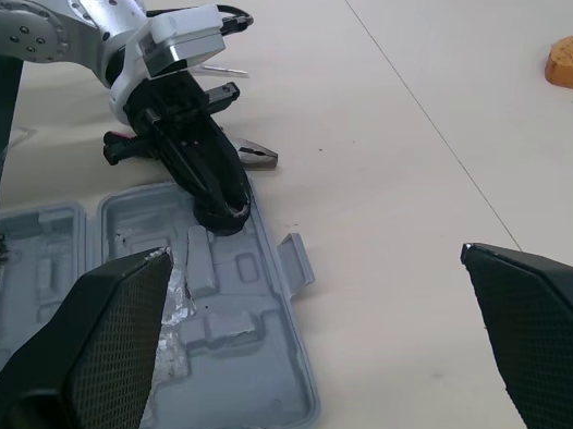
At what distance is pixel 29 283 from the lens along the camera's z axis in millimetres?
286

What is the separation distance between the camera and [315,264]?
0.32 metres

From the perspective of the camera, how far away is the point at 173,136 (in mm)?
296

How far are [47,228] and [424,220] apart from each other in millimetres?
293

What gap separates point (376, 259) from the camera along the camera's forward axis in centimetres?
32.3

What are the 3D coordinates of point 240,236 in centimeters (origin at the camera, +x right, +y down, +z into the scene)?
(-3.4, 1.7, 31.8)

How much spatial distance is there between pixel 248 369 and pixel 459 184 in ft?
0.81

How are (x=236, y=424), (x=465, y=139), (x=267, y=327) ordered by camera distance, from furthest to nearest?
(x=465, y=139), (x=267, y=327), (x=236, y=424)

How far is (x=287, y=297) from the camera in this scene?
0.28m

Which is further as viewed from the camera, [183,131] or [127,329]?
[183,131]

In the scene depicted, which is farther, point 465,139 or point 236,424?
point 465,139

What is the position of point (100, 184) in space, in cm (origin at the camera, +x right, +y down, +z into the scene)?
(-15.6, -2.5, 35.3)

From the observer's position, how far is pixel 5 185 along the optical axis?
1.143 ft

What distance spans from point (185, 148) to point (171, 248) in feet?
0.24

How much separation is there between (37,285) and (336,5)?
1.643ft

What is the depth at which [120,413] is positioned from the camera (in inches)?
2.75

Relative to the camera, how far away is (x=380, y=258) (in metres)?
0.32

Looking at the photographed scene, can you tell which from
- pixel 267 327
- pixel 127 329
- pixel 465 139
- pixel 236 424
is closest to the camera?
pixel 127 329

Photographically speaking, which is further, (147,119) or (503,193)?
(503,193)

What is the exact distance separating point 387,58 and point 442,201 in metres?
0.22

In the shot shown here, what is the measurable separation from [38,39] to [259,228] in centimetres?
20.8

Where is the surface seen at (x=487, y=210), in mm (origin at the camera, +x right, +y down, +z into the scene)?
(170, -3, 363)

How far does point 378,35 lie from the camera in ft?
1.76
